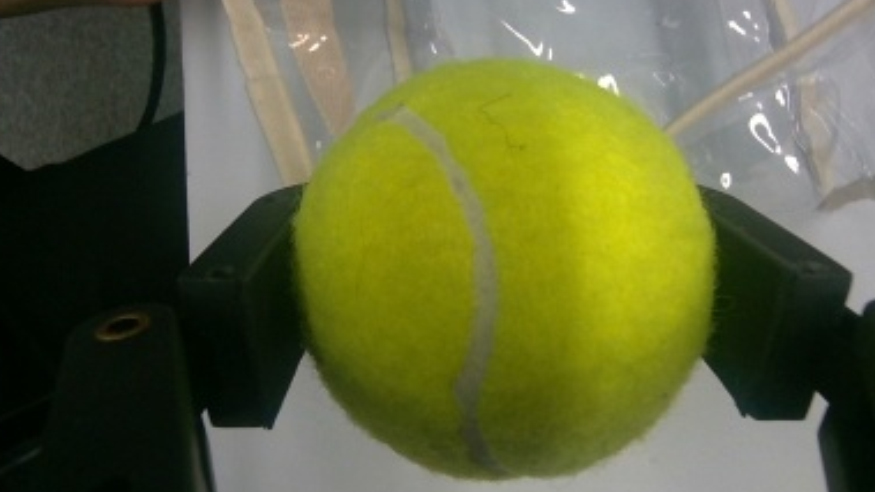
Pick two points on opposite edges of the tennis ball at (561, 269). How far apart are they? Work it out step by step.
Actual span ≈ 6.5 cm
Edges: (298, 269), (712, 269)
Apparent span = 712 - 298 = 414 px
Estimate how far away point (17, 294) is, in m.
0.377
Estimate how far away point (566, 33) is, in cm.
32.2
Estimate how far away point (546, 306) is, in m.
0.064
